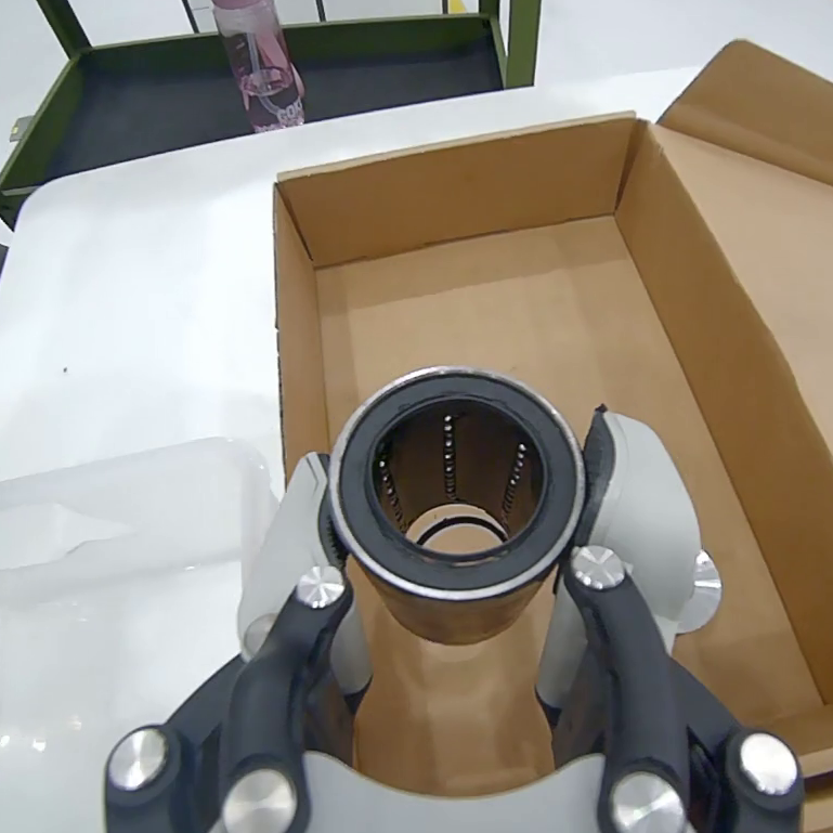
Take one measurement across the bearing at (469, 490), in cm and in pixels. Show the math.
Actual span ≈ 5.2 cm
Opposite edges: (360, 566), (567, 424)
Span in the image = √((567 − 360)² + (566 − 424)²) = 251 px
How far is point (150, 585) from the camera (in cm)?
26.1
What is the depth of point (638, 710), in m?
0.07
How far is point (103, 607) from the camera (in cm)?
25.8
